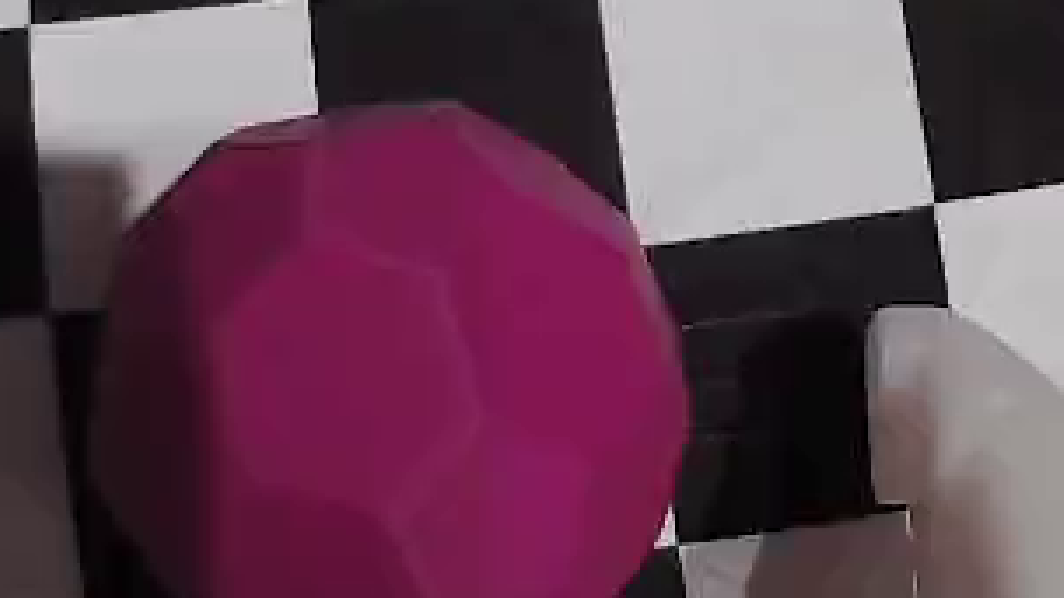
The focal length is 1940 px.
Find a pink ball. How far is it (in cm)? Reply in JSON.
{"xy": [397, 393], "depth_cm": 9.0}
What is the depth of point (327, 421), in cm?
8.9
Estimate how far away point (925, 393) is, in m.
0.102
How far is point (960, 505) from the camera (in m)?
0.095
